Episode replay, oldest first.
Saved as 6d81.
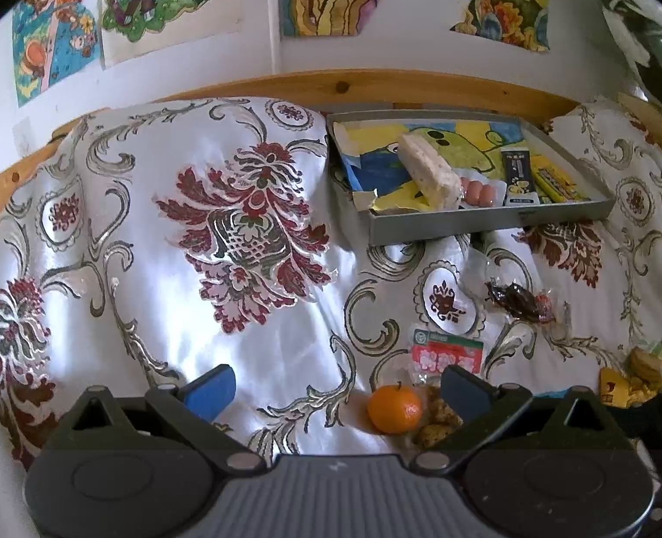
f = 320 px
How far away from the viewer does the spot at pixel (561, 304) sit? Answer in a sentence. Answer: The estimated depth of the spot at pixel (561, 304) from the camera is 0.256 meters.
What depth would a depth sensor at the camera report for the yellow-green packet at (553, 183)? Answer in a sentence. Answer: The estimated depth of the yellow-green packet at (553, 183) from the camera is 0.342 meters.
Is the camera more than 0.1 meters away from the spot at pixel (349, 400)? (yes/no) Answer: Yes
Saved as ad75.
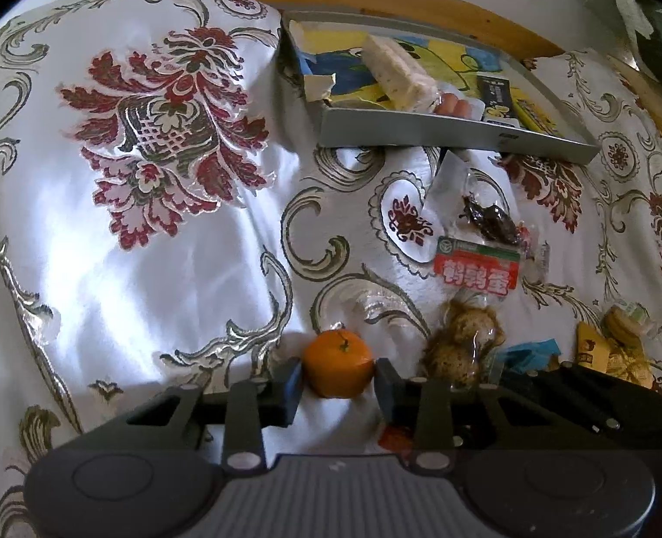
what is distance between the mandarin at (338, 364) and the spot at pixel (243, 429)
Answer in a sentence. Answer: Measured in 3D, the distance from the mandarin at (338, 364) to the spot at pixel (243, 429) is 0.072 meters.
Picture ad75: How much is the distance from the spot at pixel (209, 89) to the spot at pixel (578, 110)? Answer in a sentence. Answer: The Euclidean distance from the spot at pixel (209, 89) to the spot at pixel (578, 110) measures 0.462 meters.
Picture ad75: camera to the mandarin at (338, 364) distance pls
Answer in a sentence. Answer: The depth of the mandarin at (338, 364) is 0.138 meters.
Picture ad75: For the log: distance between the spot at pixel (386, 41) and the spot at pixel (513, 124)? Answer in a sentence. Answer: In the real scene, the spot at pixel (386, 41) and the spot at pixel (513, 124) are separated by 0.149 meters, point to point.
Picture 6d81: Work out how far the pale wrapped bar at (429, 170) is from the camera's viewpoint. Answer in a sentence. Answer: The depth of the pale wrapped bar at (429, 170) is 0.292 meters.
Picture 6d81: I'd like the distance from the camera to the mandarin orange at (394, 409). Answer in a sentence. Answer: From where the picture was taken, the mandarin orange at (394, 409) is about 0.190 meters away.
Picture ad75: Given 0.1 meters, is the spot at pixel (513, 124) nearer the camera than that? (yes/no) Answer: No
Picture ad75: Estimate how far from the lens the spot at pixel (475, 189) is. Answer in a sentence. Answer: From the look of it, the spot at pixel (475, 189) is 0.232 meters from the camera.
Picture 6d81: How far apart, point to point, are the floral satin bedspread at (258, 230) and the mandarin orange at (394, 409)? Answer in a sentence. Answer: Measured in 3D, the distance from the floral satin bedspread at (258, 230) to the mandarin orange at (394, 409) is 0.174 meters.
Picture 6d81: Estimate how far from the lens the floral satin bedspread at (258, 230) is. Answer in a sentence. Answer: The estimated depth of the floral satin bedspread at (258, 230) from the camera is 0.262 meters.
